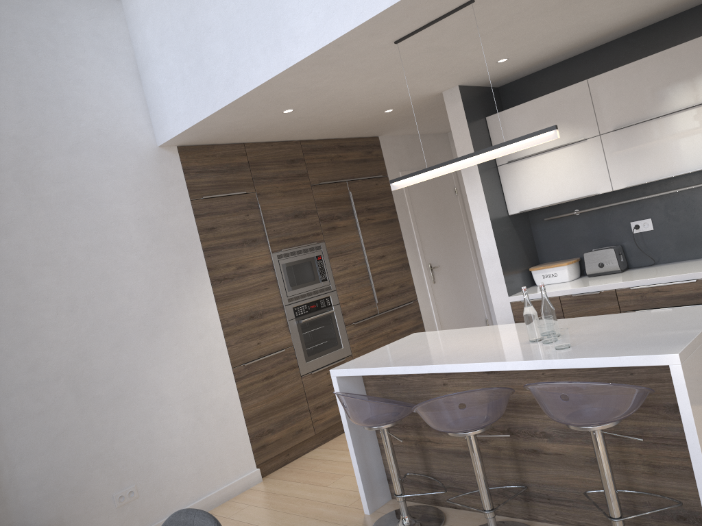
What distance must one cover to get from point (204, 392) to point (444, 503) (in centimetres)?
182

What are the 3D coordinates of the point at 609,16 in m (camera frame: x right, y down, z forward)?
(1.59, -1.51, 3.73)

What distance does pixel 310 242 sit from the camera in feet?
16.8

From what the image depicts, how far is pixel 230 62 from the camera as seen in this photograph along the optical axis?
3.55 metres

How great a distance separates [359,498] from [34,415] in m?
1.94

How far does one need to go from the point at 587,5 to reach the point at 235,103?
2.09 metres

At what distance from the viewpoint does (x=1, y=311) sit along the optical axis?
3.40 m

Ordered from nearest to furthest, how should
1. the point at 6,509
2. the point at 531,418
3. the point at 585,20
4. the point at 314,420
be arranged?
the point at 531,418, the point at 6,509, the point at 585,20, the point at 314,420

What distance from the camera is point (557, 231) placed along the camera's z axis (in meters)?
4.90

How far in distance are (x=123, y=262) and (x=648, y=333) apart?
10.1 ft

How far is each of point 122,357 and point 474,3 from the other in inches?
114

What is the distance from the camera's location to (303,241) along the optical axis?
16.6ft

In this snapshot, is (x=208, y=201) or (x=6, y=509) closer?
(x=6, y=509)

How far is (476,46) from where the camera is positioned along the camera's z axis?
367 cm

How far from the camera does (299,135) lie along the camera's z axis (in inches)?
197

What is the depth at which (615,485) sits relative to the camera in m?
2.36

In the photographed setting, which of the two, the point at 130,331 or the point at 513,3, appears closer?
the point at 513,3

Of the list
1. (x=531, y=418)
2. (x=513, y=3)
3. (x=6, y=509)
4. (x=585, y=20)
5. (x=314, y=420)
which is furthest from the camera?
(x=314, y=420)

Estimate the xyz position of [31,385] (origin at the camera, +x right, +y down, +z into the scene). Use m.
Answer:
(-1.81, 0.70, 3.45)

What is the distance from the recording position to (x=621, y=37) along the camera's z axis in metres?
4.32

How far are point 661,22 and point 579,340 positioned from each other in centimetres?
267

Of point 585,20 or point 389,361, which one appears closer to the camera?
point 389,361

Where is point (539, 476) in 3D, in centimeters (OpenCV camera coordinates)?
(89, 101, 287)
